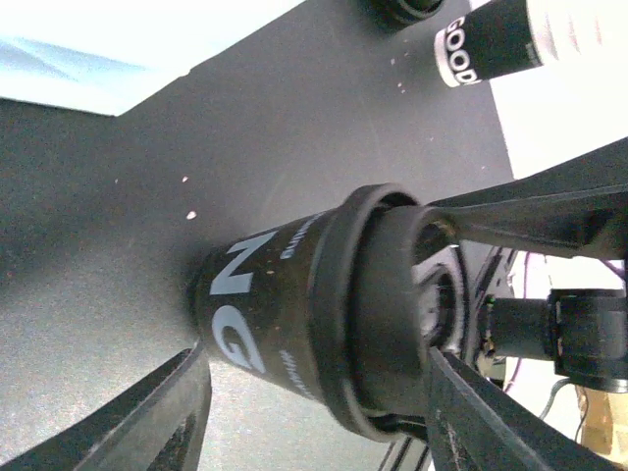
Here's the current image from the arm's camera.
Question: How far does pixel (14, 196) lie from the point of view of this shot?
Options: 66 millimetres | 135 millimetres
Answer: 135 millimetres

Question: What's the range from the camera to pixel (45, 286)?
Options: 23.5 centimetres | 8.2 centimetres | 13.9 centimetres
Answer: 13.9 centimetres

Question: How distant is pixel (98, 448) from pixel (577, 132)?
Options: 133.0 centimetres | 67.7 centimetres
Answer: 67.7 centimetres

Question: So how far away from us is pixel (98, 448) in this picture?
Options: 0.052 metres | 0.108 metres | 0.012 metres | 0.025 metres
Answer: 0.052 metres

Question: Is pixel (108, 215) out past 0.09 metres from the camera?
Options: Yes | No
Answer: Yes

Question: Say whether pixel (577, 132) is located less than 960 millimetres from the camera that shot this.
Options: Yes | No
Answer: Yes

